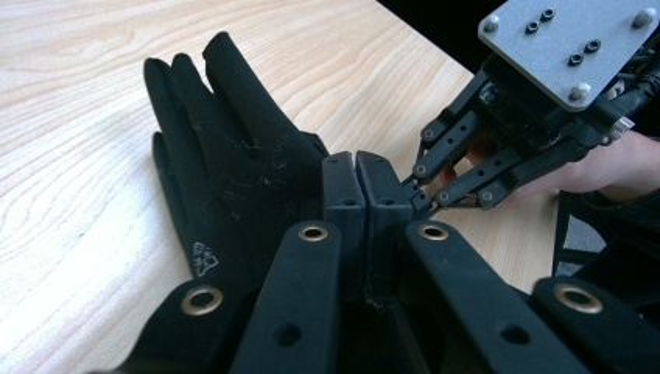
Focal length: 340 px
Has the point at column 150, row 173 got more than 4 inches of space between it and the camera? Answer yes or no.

Yes.

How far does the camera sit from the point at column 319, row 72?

Roughly 11.8 inches.

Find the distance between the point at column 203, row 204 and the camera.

Roughly 6.6 inches.

